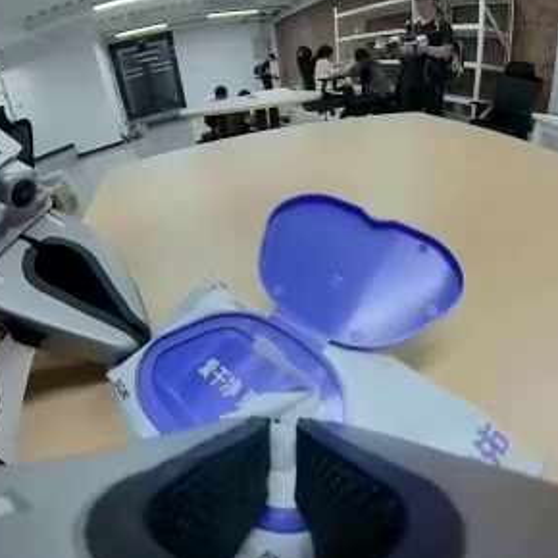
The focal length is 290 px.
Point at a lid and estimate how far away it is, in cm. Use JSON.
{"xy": [351, 278], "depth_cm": 15.2}
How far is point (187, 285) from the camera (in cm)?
24.9
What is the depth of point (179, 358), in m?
0.128
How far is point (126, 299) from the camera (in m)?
0.186
